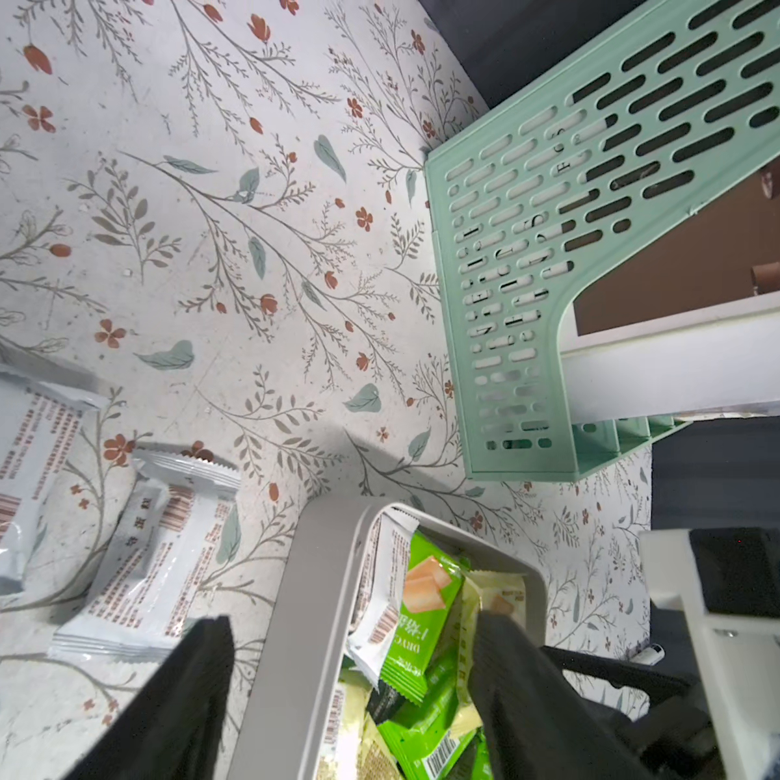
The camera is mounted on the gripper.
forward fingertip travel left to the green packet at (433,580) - 4.9 in.
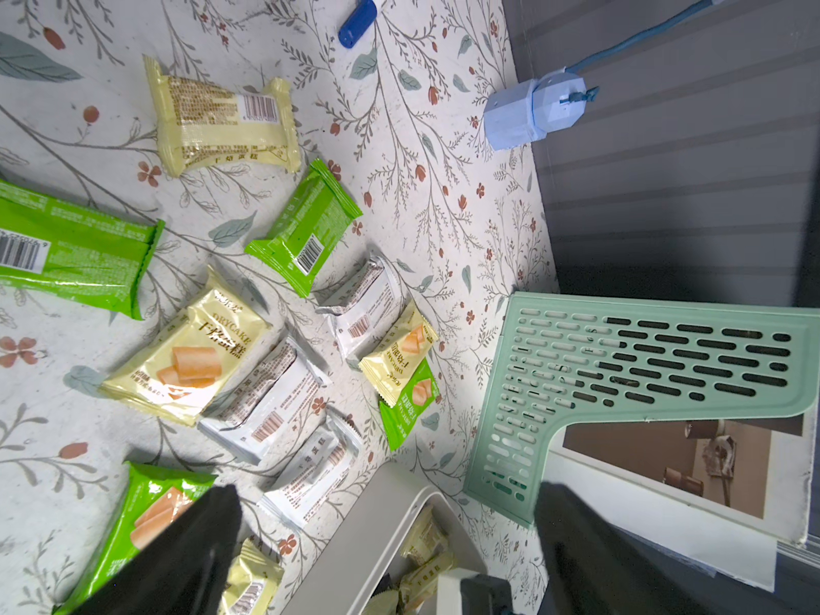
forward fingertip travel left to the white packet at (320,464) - 4.9 in.
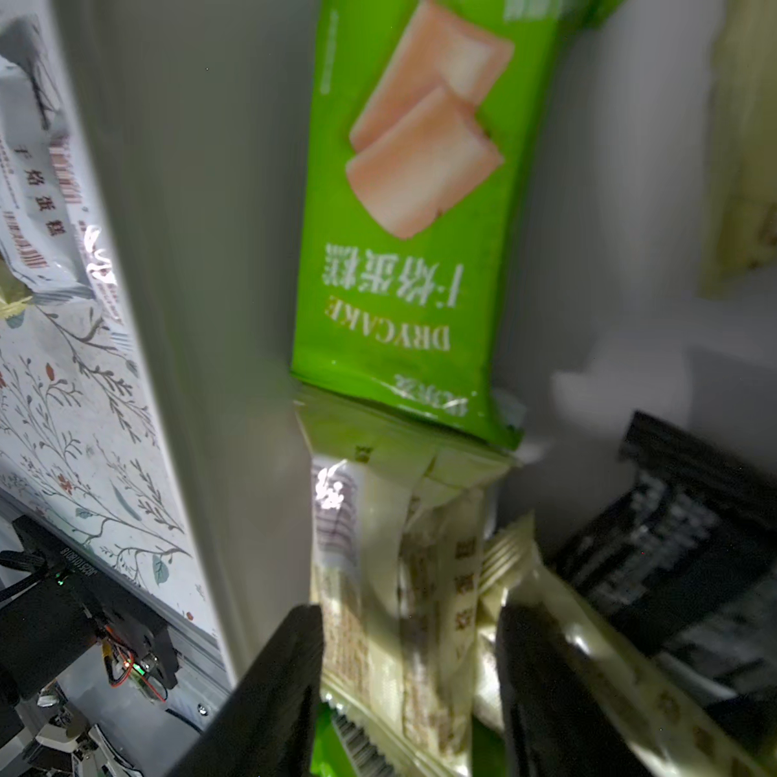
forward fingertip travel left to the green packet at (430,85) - 0.7 in.
